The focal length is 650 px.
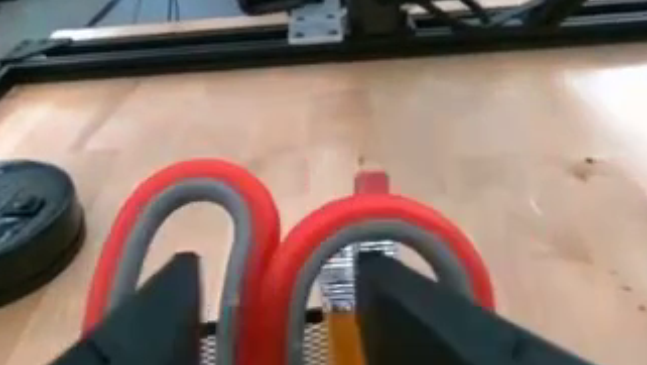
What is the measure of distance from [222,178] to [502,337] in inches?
2.39

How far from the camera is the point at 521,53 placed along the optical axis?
60.2cm

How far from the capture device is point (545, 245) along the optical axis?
361 mm

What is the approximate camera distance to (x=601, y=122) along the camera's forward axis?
0.48m

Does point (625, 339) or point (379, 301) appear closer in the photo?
point (379, 301)

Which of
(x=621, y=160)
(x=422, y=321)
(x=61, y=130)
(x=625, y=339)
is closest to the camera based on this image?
(x=422, y=321)

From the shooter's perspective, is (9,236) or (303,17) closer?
(9,236)

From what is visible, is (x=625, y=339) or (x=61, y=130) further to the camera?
(x=61, y=130)

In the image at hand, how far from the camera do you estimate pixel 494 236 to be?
369 mm

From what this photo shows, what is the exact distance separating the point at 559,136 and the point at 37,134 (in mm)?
395

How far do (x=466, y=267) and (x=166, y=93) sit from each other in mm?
495

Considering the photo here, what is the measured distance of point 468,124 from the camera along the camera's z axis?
488mm

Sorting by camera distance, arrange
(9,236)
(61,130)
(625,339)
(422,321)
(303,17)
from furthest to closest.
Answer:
(303,17) → (61,130) → (9,236) → (625,339) → (422,321)

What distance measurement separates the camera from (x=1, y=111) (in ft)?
1.83

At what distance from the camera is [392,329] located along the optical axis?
3.61 inches

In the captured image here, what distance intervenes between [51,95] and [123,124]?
0.12 meters

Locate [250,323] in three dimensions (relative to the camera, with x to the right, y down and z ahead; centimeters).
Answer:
(-1.3, 2.4, 11.1)

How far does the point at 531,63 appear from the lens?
22.92 inches

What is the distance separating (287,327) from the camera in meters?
0.11

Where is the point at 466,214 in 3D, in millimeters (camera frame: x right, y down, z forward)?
(78, 18, 388)

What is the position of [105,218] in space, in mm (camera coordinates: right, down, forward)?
(-138, 23, 397)

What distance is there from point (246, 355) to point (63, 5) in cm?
433.9

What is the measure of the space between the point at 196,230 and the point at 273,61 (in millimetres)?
274
